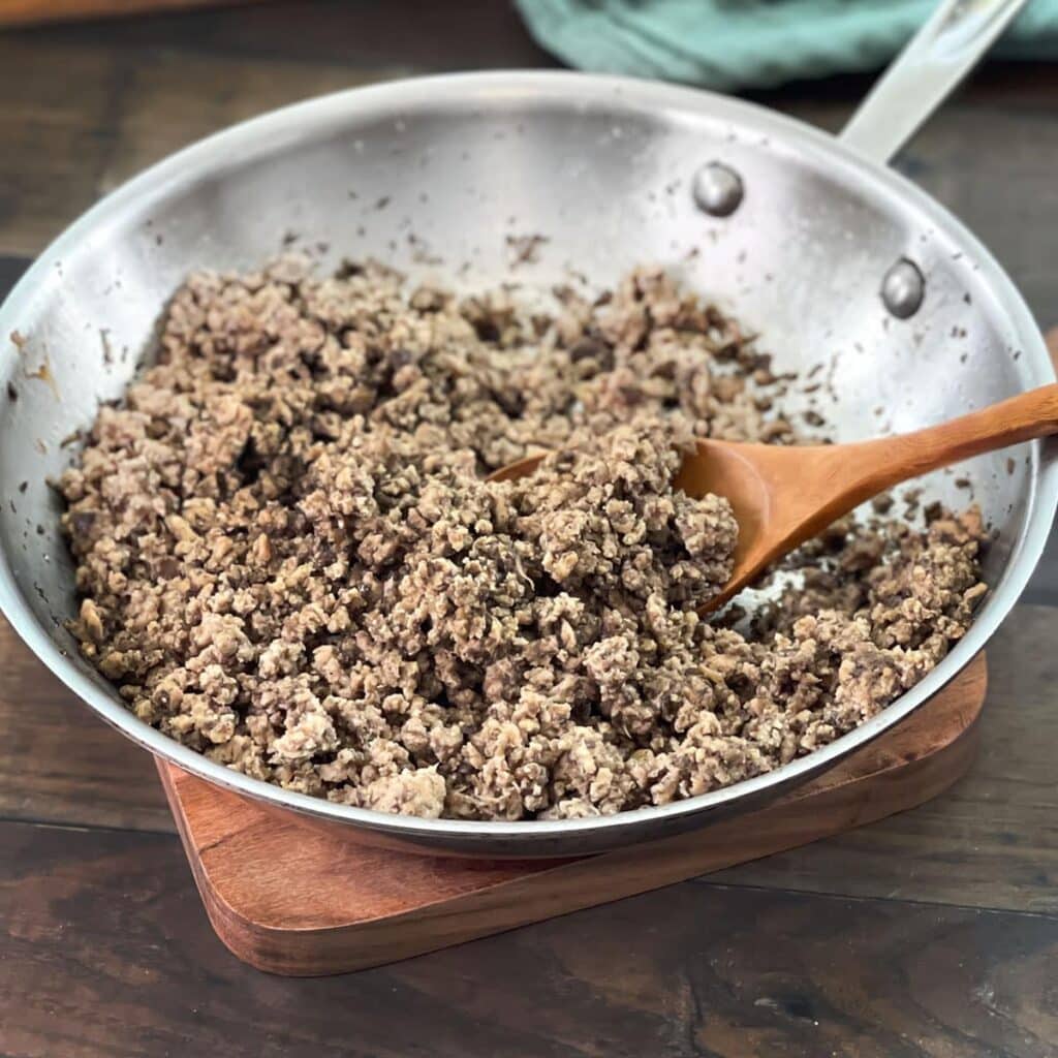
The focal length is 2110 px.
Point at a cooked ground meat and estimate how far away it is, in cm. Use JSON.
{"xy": [467, 583], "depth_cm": 54.0}
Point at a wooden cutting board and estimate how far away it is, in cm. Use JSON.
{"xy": [456, 897], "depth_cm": 54.1}
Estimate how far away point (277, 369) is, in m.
0.620
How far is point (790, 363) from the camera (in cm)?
67.1
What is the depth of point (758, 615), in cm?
58.9
